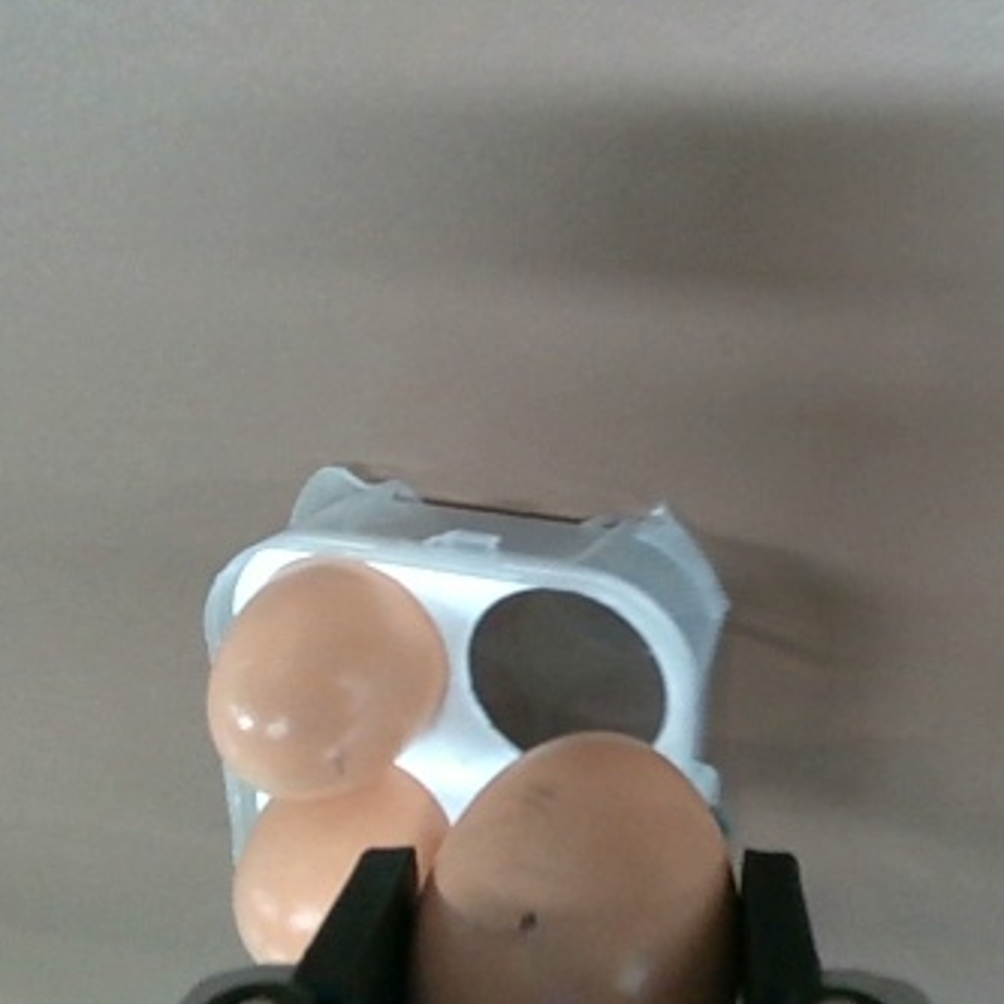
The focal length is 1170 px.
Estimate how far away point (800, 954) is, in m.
0.130
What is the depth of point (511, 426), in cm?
24.3
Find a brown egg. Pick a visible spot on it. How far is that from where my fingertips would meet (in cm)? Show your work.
Where the fingertips would meet: at (584, 918), depth ≈ 16.4 cm
Brown egg: at (330, 670), depth ≈ 21.0 cm
Ahead = object depth - fingertip depth = 21.0 - 16.4 = 4.6 cm
Right of the fingertips ≈ -4.9 cm
Down from the fingertips ≈ -2.8 cm
Total distance = sqrt(ahead^2 + right^2 + down^2) = sqrt(4.6^2 + (-4.9)^2 + (-2.8)^2) = 7.3 cm
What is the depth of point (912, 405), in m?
0.221
